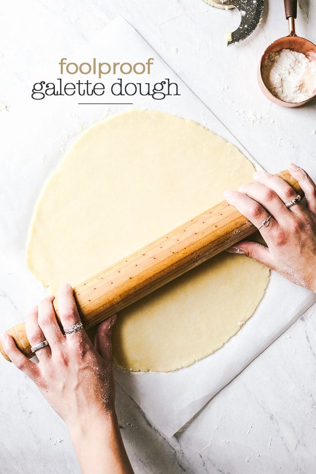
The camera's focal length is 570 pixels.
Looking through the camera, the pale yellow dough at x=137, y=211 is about 0.686 m away.
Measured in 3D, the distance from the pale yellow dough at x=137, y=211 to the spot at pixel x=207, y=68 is 0.211 m.
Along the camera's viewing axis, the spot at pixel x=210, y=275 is 0.693 m out.
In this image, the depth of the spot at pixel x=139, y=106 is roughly 0.711 m.
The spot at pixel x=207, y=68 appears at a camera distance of 0.731 m.
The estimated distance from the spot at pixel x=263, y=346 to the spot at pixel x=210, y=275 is 0.112 m.
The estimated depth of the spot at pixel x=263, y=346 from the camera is 0.705 m.
